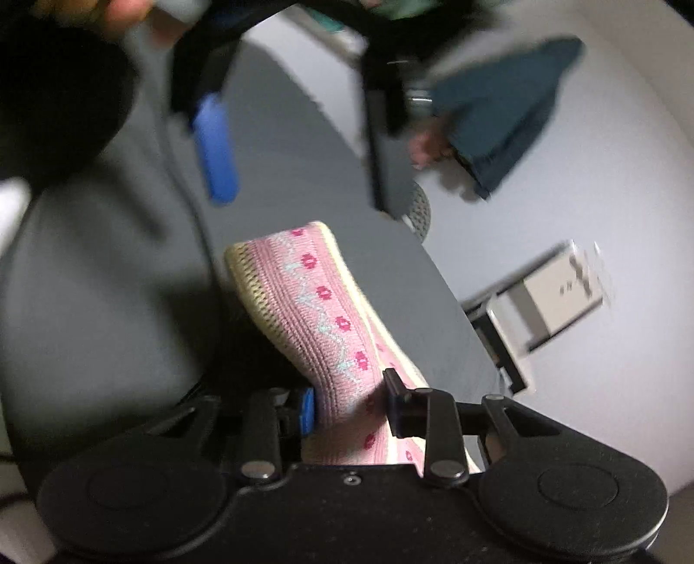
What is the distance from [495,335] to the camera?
3.879 ft

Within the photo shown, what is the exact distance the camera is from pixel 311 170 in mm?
416

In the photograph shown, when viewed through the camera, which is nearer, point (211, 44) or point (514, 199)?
point (211, 44)

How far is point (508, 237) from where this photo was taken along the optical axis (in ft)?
5.09

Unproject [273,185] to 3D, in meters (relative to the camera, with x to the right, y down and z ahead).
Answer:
(-0.087, -0.124, 0.322)

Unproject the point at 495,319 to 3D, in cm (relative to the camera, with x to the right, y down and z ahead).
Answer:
(55.7, 7.1, 118.3)

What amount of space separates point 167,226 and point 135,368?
0.347ft

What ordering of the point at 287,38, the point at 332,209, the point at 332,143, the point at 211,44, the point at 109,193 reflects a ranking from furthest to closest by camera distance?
the point at 287,38 → the point at 332,143 → the point at 332,209 → the point at 109,193 → the point at 211,44

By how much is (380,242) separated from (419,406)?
375 millimetres

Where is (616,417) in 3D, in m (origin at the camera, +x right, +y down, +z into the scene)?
(1.601, 0.703, 1.380)

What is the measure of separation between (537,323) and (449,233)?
0.69 m

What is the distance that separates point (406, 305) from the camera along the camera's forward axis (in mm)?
411

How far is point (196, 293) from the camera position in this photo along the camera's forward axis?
0.630 feet

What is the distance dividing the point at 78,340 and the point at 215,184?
10.7cm

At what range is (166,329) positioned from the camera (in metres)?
0.16

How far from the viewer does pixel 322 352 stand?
0.407 feet

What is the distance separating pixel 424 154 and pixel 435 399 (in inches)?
58.24

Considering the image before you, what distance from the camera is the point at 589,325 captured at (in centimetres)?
141.5

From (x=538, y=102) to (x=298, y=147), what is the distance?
1.31 metres

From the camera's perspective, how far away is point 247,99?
0.39 meters

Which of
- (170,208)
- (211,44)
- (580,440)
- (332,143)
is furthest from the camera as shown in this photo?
(332,143)

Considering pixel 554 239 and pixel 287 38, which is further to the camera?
pixel 554 239

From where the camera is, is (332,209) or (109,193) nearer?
(109,193)
